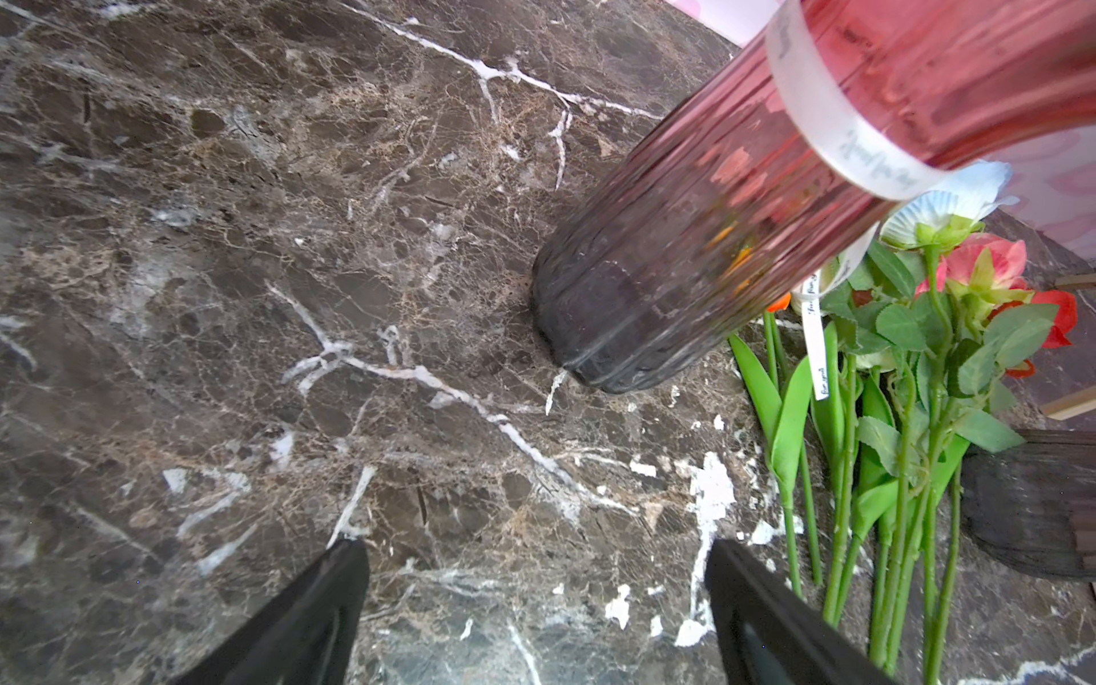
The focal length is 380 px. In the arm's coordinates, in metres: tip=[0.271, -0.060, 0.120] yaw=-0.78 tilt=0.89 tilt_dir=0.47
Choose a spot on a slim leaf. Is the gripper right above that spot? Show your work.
Slim leaf: at (976, 426)
Where the gripper would land: (456, 526)
Error right in the image ≈ 0.385 m
Error up in the image ≈ 0.059 m
Image right, in the arm's axes = (cos(yaw), sin(yaw)) = (cos(-0.78), sin(-0.78)) = (0.711, -0.703)
Image up, in the arm's axes = (-sin(yaw), cos(yaw)) = (0.703, 0.711)
Move = error right × image right + error up × image up = 0.385 × (0.711, -0.703) + 0.059 × (0.703, 0.711) = (0.315, -0.229) m
Target = tip + move = (0.271, -0.060) + (0.315, -0.229) = (0.586, -0.289) m
Length of the move = √(0.315² + (-0.229)²) = 0.389 m
Lined up (within 0.02 m)? 0.389 ≥ 0.02, so no
